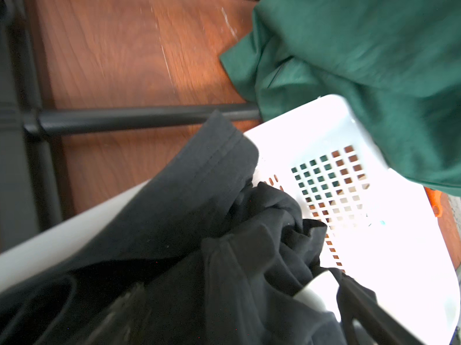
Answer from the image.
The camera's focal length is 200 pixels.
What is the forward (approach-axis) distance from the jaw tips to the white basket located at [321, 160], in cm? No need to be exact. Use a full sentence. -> Ignoring sideways offset, the white basket located at [321, 160] is ahead of the fingertips along the gripper's pointing direction by 14 cm.
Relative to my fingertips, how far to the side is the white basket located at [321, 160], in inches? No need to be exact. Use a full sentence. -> In the left-right direction, the white basket located at [321, 160] is displaced from the claw by 4 in to the right.
